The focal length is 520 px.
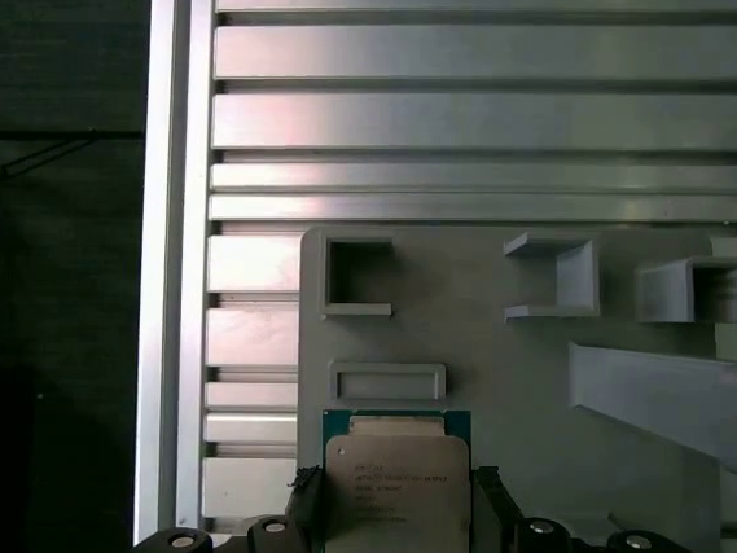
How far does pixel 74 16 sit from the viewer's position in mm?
1192

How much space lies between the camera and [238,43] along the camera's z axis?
0.954 feet

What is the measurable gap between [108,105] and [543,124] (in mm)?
1164

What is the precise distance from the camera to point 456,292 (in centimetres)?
27.0

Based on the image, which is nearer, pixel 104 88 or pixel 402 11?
pixel 402 11

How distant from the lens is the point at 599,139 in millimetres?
283

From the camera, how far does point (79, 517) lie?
1.08m

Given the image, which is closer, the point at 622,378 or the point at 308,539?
the point at 308,539

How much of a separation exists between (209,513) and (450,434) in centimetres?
17.3

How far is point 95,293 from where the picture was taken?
1129 mm

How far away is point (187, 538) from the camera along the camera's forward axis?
0.10m

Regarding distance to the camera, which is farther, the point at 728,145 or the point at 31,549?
the point at 31,549

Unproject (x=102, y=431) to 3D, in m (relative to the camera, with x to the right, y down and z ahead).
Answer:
(-0.575, 0.337, 1.096)

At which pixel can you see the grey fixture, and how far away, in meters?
[498, 383], 0.266 meters

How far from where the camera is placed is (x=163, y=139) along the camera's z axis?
28.5cm

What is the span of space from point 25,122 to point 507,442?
1.33 m

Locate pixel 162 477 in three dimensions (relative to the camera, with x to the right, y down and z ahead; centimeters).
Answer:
(-11.0, 10.8, 27.1)

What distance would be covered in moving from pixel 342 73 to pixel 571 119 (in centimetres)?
13.0
